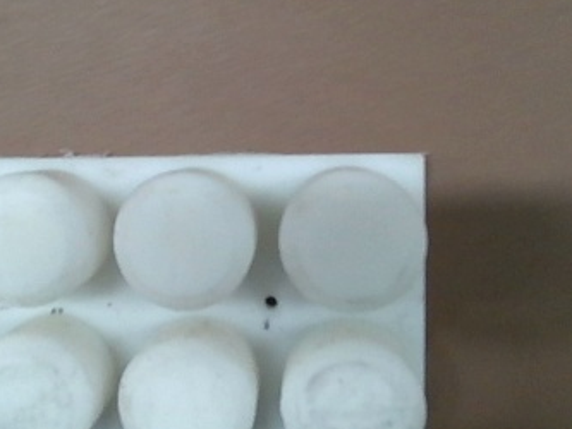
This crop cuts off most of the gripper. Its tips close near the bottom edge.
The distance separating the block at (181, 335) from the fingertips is 50 mm.
